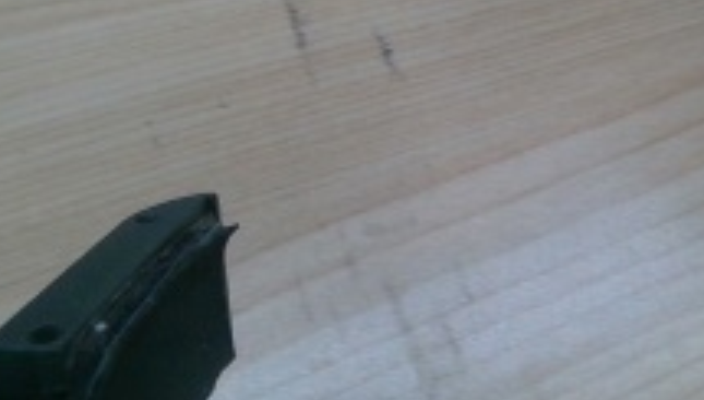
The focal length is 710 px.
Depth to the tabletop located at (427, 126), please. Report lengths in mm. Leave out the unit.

181

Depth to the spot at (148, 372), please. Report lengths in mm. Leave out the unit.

78

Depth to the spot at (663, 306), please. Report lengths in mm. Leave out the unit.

156

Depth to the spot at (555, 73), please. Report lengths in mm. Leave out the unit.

185

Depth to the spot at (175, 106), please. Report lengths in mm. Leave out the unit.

189

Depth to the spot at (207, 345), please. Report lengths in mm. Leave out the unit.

93

